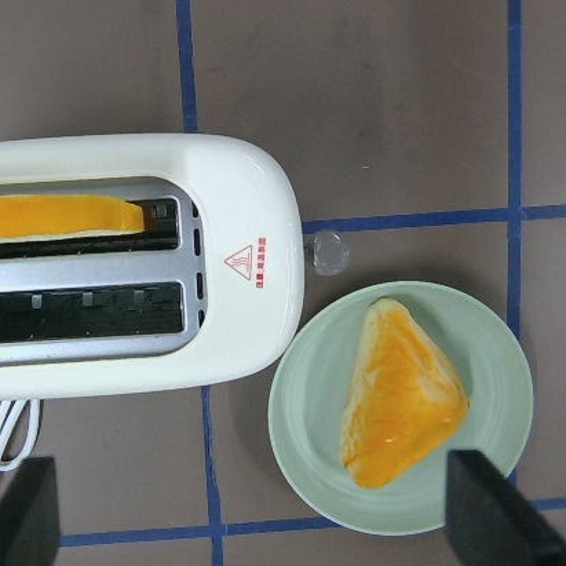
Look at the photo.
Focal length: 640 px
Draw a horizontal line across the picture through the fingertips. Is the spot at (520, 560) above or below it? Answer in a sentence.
In the picture, the spot at (520, 560) is below the fingertips.
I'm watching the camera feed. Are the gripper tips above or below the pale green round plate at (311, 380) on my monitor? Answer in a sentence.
In the frame, the gripper tips are below the pale green round plate at (311, 380).
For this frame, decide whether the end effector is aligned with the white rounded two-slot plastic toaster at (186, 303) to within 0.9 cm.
no
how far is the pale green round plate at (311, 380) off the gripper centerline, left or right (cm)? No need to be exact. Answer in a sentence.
To line the gripper up with the pale green round plate at (311, 380), it needs to move 7 cm right.
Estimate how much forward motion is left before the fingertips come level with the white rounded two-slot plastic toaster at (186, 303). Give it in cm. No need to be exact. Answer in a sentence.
Projected onto the approach axis, the distance from the fingertips to the white rounded two-slot plastic toaster at (186, 303) comes to 16 cm.
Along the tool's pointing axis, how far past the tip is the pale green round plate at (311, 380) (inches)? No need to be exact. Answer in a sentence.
Moving straight along its axis, the tool tip reaches the level of the pale green round plate at (311, 380) after 13 in.
